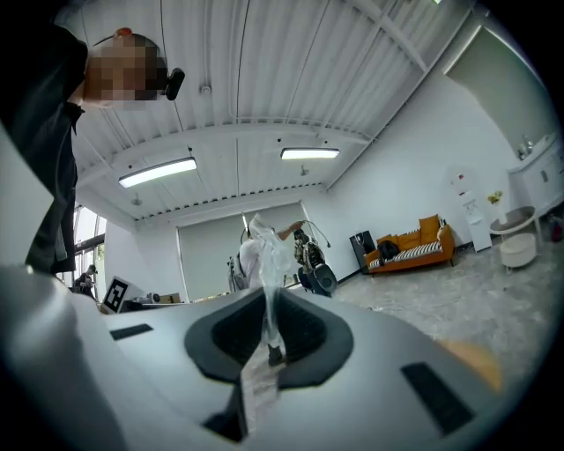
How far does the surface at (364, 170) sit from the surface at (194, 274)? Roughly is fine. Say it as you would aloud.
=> Four hundred ninety-one centimetres.
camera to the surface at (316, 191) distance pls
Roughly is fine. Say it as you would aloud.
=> Four hundred seventeen centimetres.
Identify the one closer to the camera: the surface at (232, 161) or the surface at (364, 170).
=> The surface at (232, 161).
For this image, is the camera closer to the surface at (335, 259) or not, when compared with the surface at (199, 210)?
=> No.
